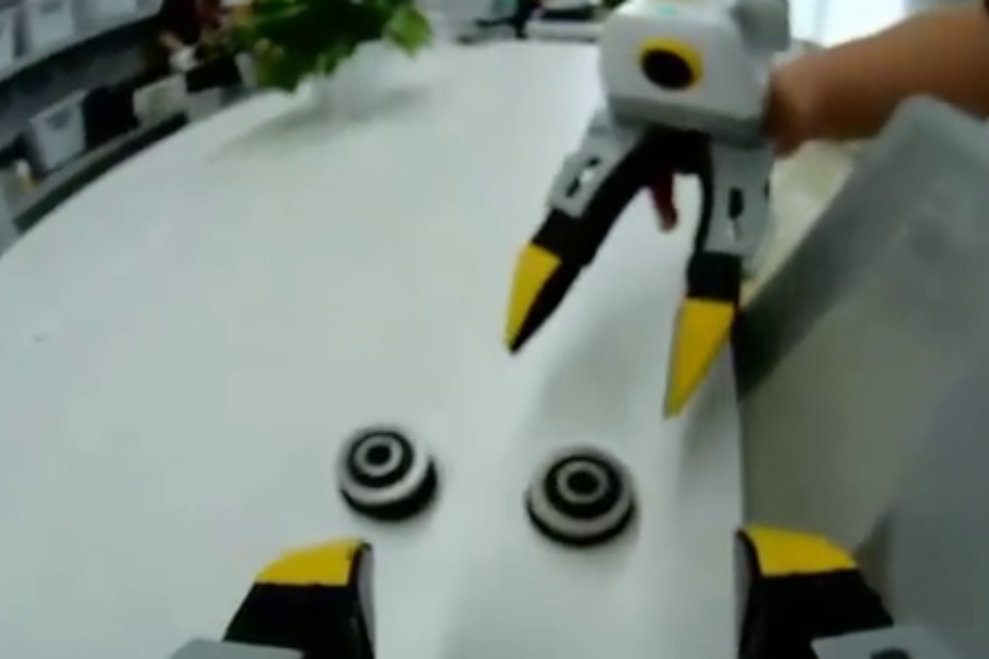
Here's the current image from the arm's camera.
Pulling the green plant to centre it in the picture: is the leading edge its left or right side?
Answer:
Right
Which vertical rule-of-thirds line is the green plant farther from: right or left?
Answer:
Right
